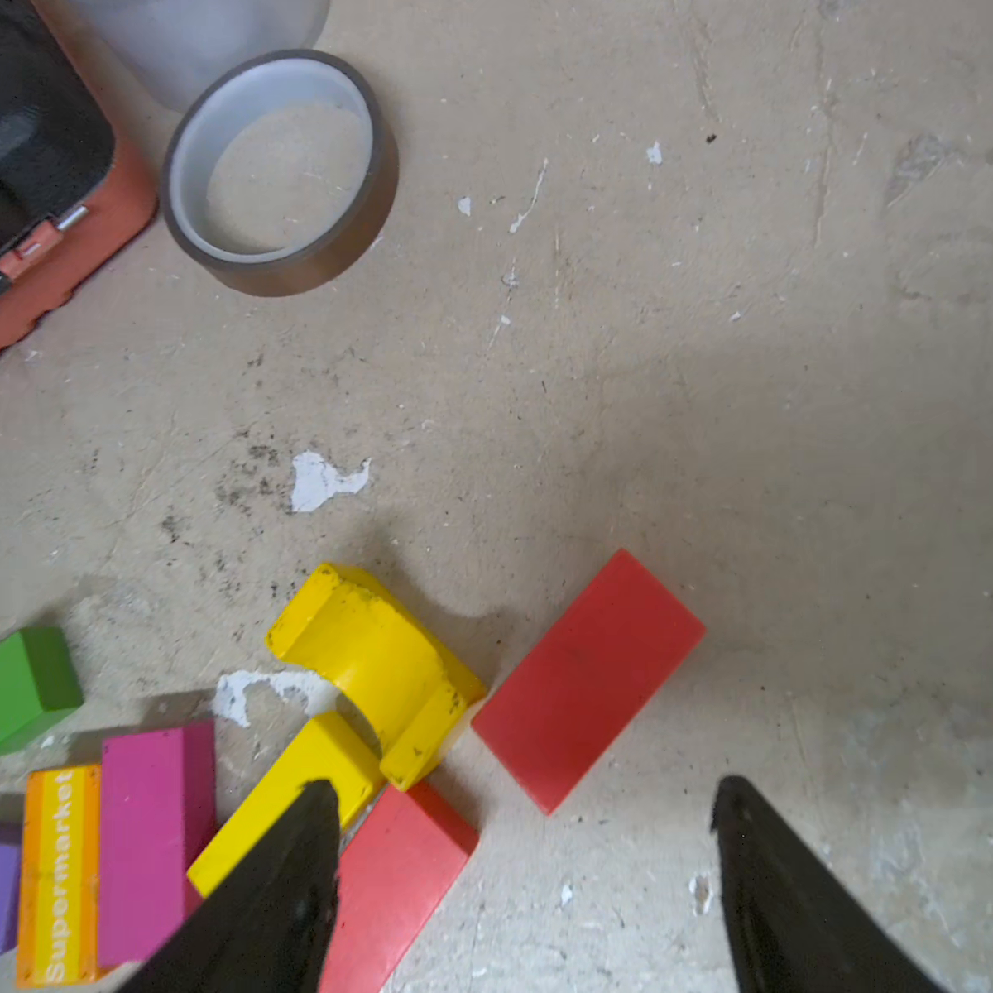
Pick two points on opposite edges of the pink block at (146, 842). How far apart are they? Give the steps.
True span: about 3.2 cm
Opposite edges: (100, 842), (206, 844)
Span in pixels = sqrt((206 - 100)^2 + (844 - 842)^2) = 106 px
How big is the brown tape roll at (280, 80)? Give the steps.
True span: about 8.9 cm
Opposite edges: (206, 268), (362, 76)
Span in pixels = sqrt((362 - 206)^2 + (268 - 76)^2) = 247 px
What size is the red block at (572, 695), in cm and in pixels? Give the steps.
True span: about 6.0 cm
Opposite edges: (508, 770), (665, 589)
Span in pixels = sqrt((665 - 508)^2 + (770 - 589)^2) = 240 px
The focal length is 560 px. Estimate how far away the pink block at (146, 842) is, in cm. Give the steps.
Depth = focal length * true span / span in pixels = 560 * 3.2 / 106 = 16.9 cm
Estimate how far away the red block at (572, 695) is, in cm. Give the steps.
Depth = focal length * true span / span in pixels = 560 * 6.0 / 240 = 14.0 cm
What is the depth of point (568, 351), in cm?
19.4
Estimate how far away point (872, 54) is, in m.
0.197
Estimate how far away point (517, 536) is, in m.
0.184
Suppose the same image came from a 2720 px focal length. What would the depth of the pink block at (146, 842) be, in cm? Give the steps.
Depth = focal length * true span / span in pixels = 2720 * 3.2 / 106 = 82.1 cm
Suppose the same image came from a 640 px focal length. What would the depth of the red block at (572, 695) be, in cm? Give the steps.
Depth = focal length * true span / span in pixels = 640 * 6.0 / 240 = 16.0 cm
